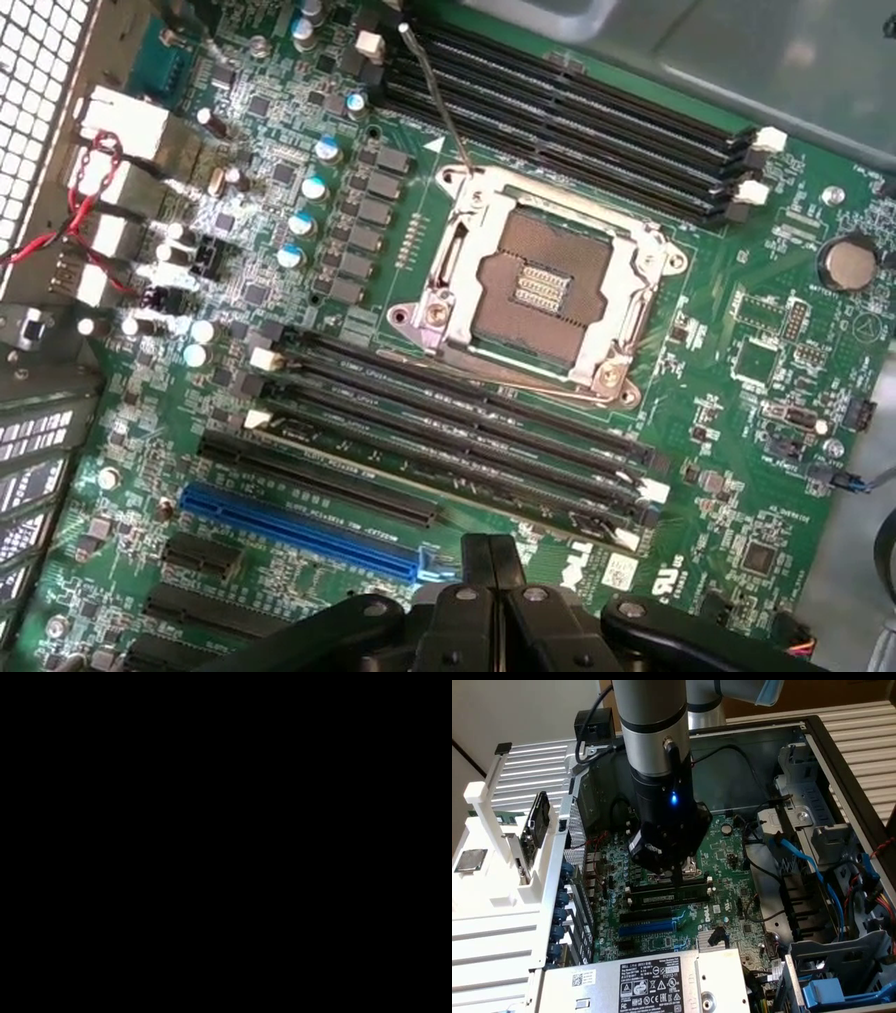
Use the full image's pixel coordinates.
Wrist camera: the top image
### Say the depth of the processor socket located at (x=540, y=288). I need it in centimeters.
~21.3 cm

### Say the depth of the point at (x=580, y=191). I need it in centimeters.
~21.3 cm

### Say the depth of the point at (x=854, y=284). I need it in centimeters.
~21.5 cm

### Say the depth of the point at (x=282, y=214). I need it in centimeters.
~20.7 cm

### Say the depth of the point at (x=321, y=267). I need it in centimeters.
~20.9 cm

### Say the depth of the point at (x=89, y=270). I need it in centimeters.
~18.9 cm

